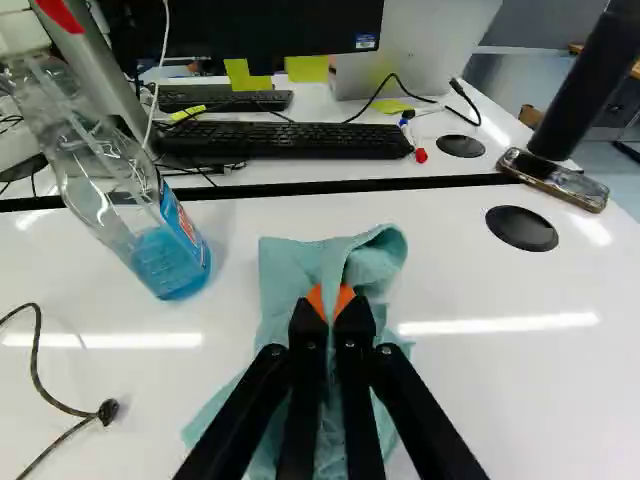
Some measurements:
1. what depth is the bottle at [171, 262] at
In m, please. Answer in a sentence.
Looking through the camera, the bottle at [171, 262] is about 0.223 meters away.
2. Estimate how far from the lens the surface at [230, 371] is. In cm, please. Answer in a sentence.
The surface at [230, 371] sits 21.0 centimeters from the camera.
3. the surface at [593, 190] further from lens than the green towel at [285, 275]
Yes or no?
yes
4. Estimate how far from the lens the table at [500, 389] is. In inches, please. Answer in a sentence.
Measured from the camera, the table at [500, 389] is 7.9 inches away.
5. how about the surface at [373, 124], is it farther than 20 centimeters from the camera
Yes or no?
yes
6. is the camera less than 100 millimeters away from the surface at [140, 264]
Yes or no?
no
